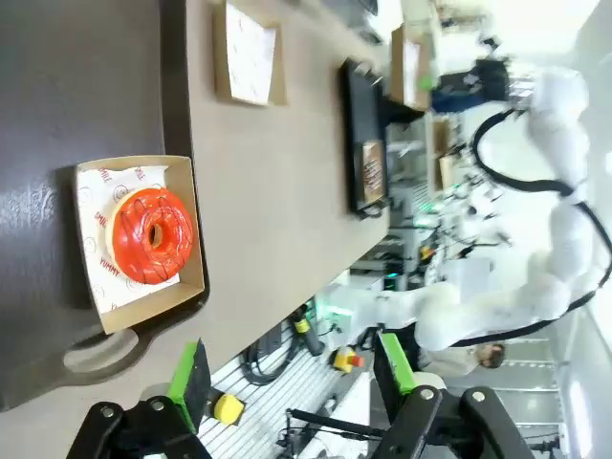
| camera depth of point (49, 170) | 24 cm |
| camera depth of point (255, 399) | 74 cm |
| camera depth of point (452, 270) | 271 cm |
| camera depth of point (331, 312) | 102 cm |
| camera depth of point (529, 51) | 299 cm |
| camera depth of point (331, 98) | 74 cm |
